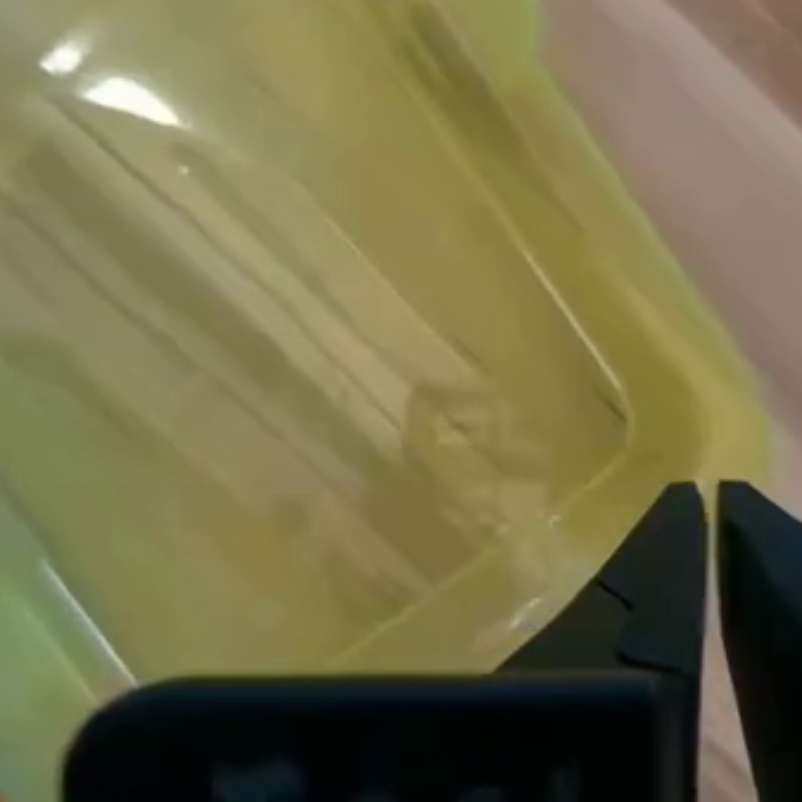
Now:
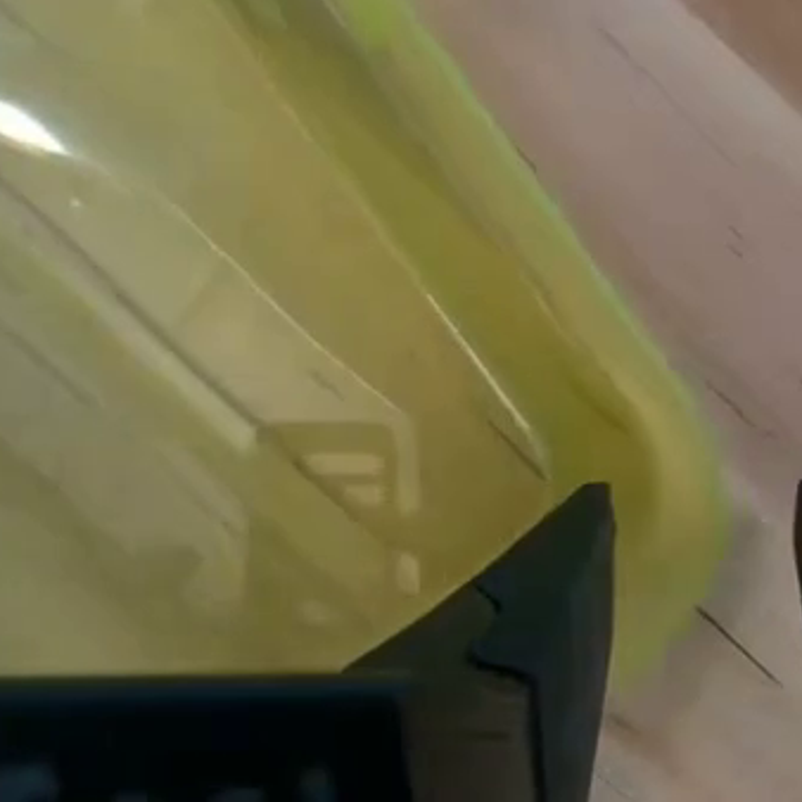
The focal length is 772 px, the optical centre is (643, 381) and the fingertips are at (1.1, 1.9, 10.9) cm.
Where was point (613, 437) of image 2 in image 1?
[682, 394]
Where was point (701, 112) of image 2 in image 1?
[753, 149]
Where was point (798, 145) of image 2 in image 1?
out of view
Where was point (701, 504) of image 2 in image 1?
[751, 441]
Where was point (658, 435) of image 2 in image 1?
[717, 392]
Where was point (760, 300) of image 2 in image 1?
[797, 293]
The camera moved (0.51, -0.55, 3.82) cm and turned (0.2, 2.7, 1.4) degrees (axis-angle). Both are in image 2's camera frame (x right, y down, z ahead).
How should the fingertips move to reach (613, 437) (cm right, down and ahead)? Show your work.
Same point in image 1: (682, 394)
Lens distortion: small
Without the rotation = (682, 394) rotated by (-0.2, -2.7, -1.4) degrees = (646, 396)
Parallax in y = 396 − 437 = -41 px
Pixels from centre = 396 − 381 = 15 px
Depth = (focal length × move down − pixels from centre × move ahead) / parallax = (772 × (-0.55) − 15 × 3.82) / (-41) = (-424.6 − 57.3) / (-41) = -481.9 / (-41) = 11.8 cm
Right of the camera = (x − centre x) × depth / focal length = (613 − 643) × 11.8 / 772 = -0.5 cm
Down from the camera = (y − centre y) × depth / focal length = (437 − 381) × 11.8 / 772 = 0.9 cm
Offset = (right, down, depth) − fingertips = (-0.5, 0.9, 11.8) − (1.1, 1.9, 10.9) = (-1.6, -1.0, 0.9) cm
Between the fingers? maybe
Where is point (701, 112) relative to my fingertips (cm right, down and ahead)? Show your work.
Same point in image 1: (753, 149)
Lens distortion: small
Without the rotation = (753, 149) rotated by (-0.2, -2.7, -1.4) degrees = (710, 151)
Parallax in y = 151 − 112 = 39 px
Pixels from centre = 151 − 381 = -230 px
Depth = (focal length × move down − pixels from centre × move ahead) / parallax = (772 × (-0.55) − (-230) × 3.82) / 39 = (-424.6 − (-878.6)) / 39 = 454 / 39 = 11.6 cm
Right of the camera = (x − centre x) × depth / focal length = (701 − 643) × 11.6 / 772 = 0.9 cm
Down from the camera = (y − centre y) × depth / focal length = (112 − 381) × 11.6 / 772 = -4.0 cm
Offset = (right, down, depth) − fingertips = (0.9, -4.0, 11.6) − (1.1, 1.9, 10.9) = (-0.2, -5.9, 0.7) cm
Between the fingers? no
